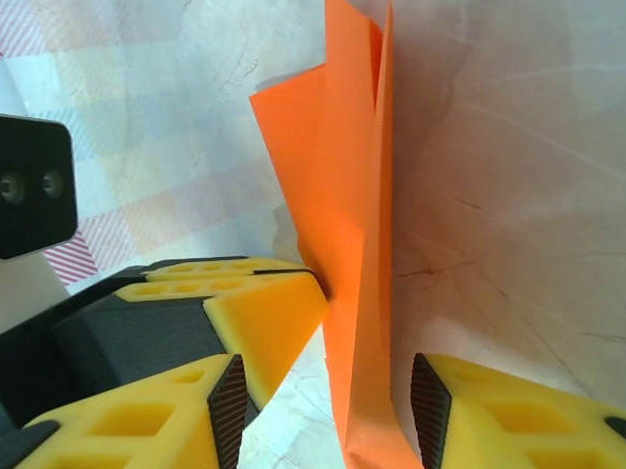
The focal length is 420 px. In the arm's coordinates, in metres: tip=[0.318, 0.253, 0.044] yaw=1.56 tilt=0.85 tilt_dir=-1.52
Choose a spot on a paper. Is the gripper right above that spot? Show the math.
Paper: pixel (353, 237)
Going straight down, the gripper lands at: (421, 306)
Error right in the image ≈ -0.023 m
Error up in the image ≈ 0.013 m
Image right, in the arm's axes = (cos(yaw), sin(yaw)) = (cos(1.56), sin(1.56)) = (0.011, 1.000)
Image up, in the arm's axes = (-sin(yaw), cos(yaw)) = (-1.000, 0.011)
Move = error right · image right + error up · image up = -0.023 · (0.011, 1.000) + 0.013 · (-1.000, 0.011) = (-0.013, -0.023) m
Target = tip + move = (0.318, 0.253) + (-0.013, -0.023) = (0.305, 0.230) m
Length of the move = √((-0.013)² + (-0.023)²) = 0.026 m
Lined up (within 0.02 m)? 0.026 ≥ 0.02, so no
